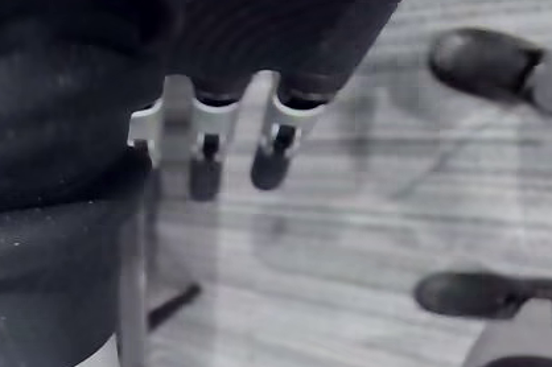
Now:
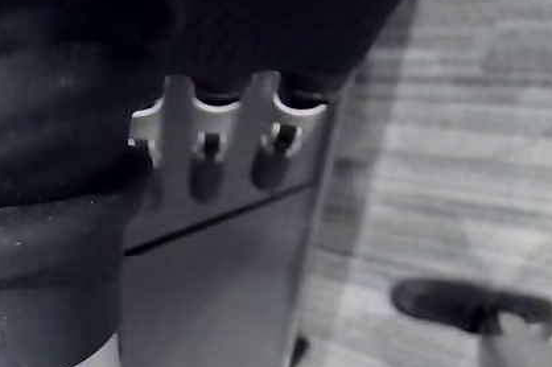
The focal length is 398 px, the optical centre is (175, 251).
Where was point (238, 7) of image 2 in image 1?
on the gripper
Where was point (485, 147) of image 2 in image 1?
hidden
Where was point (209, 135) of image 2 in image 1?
on the gripper
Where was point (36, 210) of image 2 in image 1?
on the gripper
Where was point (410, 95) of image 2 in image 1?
hidden
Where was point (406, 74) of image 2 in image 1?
hidden
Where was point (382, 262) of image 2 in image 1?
[238, 200]
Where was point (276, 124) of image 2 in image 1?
on the gripper
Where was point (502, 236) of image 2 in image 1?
[316, 162]
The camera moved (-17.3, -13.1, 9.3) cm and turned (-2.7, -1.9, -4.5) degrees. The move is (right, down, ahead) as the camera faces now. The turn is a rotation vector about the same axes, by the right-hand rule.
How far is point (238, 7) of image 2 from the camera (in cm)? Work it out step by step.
Same point in image 1: it moves with the camera, so can't triangulate
Estimated depth ≈ 7.2 cm
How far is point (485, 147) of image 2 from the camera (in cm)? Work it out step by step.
Same point in image 1: hidden, so can't triangulate
Estimated depth ≈ 50.3 cm
